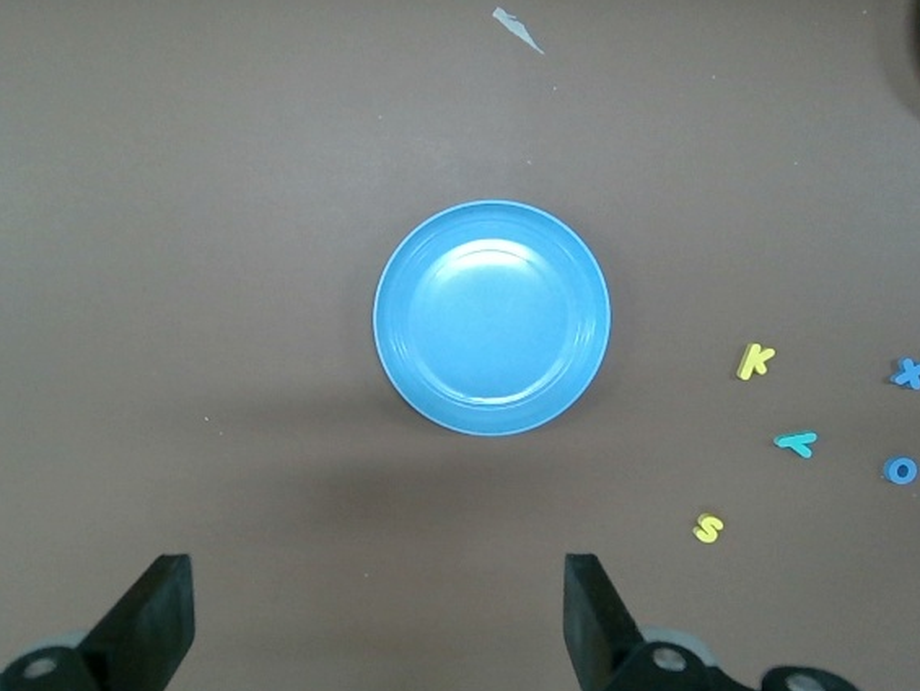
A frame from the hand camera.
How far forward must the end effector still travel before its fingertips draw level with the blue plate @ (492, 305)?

38.8 centimetres

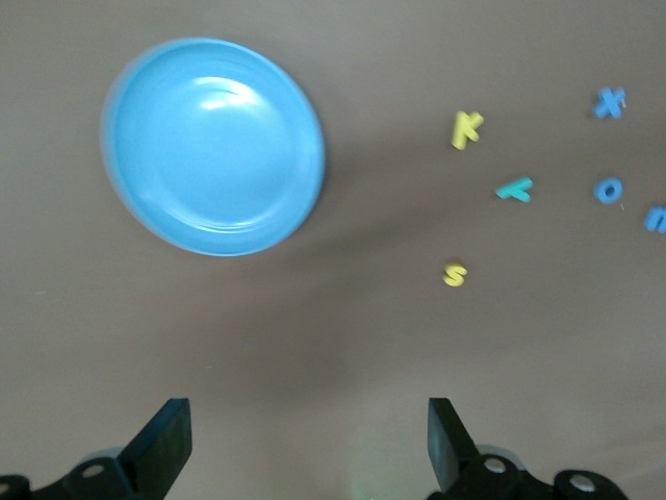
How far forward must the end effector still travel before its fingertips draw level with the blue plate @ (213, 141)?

23.6 centimetres

